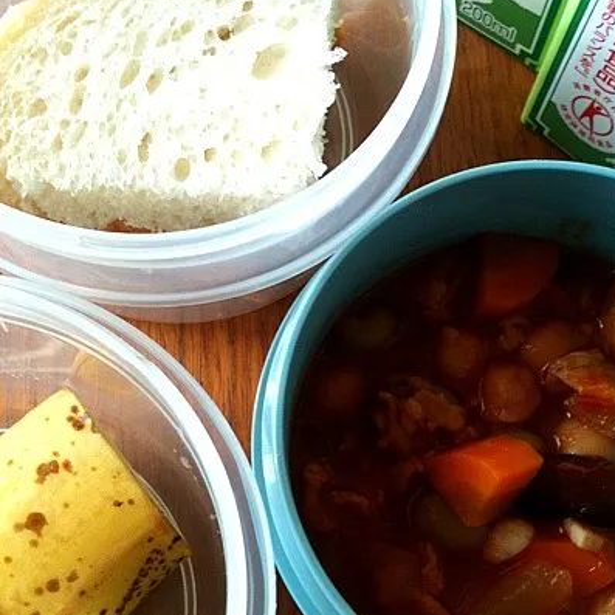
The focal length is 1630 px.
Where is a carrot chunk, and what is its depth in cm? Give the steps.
Pixel: (484, 476)
Opposite edges: (437, 491), (541, 456)
Apparent span = √((541 − 437)² + (491 − 456)²) = 110 px
True span ≈ 1.9 cm
Depth = focal length × true span / apparent span = 1630 × 1.9 / 110 = 28.2 cm
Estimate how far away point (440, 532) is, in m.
0.281
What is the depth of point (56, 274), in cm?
28.6
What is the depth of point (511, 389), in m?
0.288
